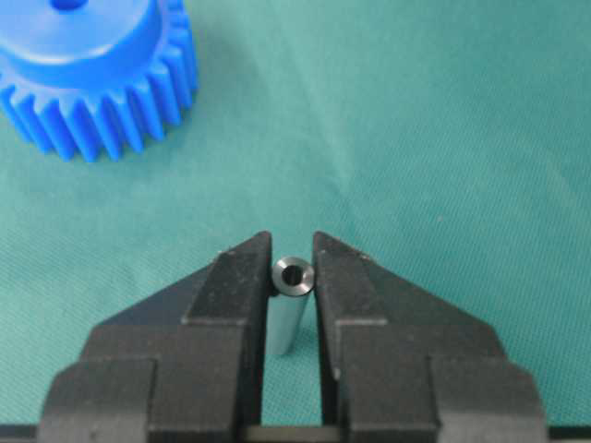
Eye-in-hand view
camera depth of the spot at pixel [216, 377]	83 millimetres
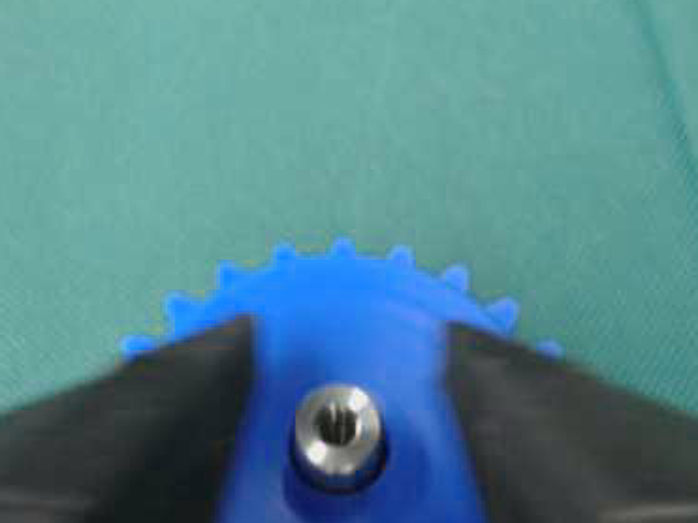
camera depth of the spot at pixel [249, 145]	245 millimetres
